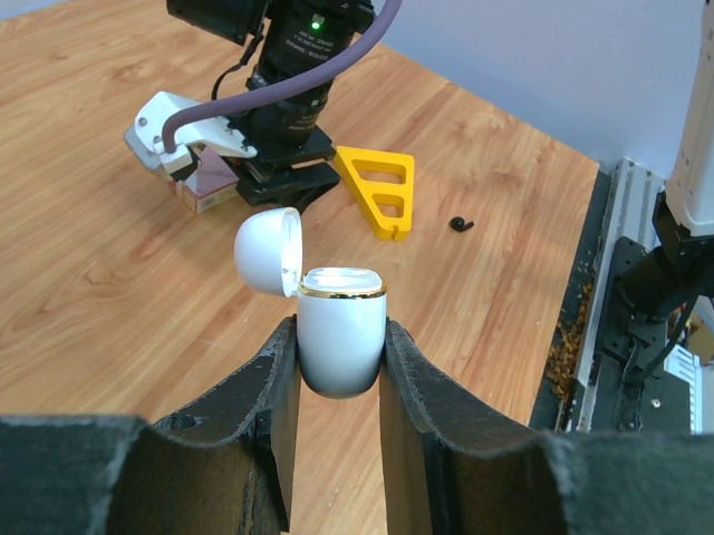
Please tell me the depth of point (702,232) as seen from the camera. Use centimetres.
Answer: 43.4cm.
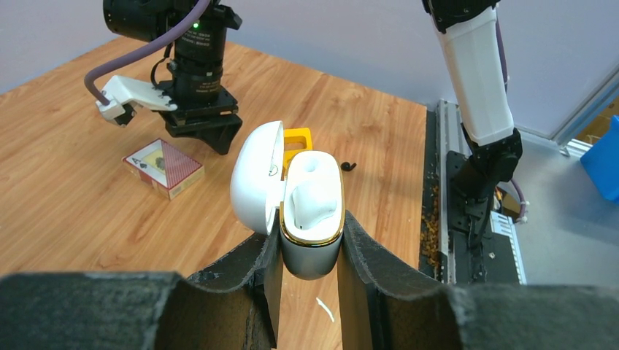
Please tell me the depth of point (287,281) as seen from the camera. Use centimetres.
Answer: 39.1cm.
